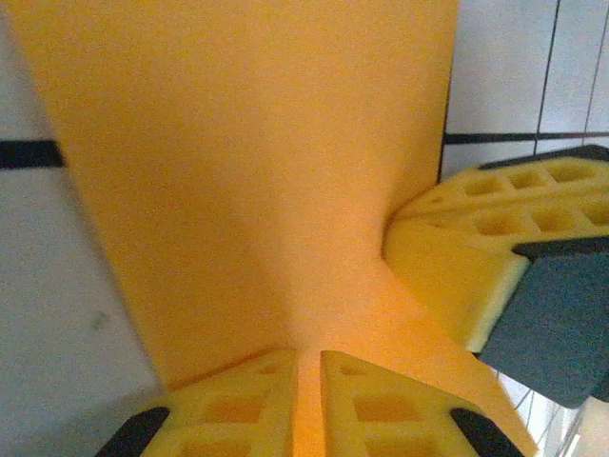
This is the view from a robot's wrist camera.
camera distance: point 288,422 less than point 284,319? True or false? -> true
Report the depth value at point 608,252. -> 78 mm
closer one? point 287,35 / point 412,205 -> point 287,35
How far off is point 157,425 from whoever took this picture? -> 59 mm
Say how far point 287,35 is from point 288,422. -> 75 mm
